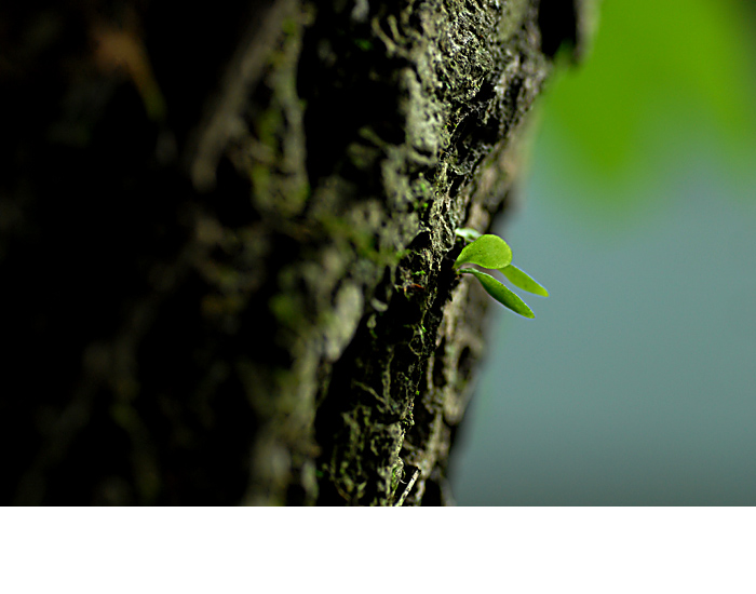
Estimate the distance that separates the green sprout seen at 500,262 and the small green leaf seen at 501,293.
0.006 m
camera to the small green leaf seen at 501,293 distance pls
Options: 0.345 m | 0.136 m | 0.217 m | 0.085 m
0.085 m
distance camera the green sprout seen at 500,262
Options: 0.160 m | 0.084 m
0.084 m
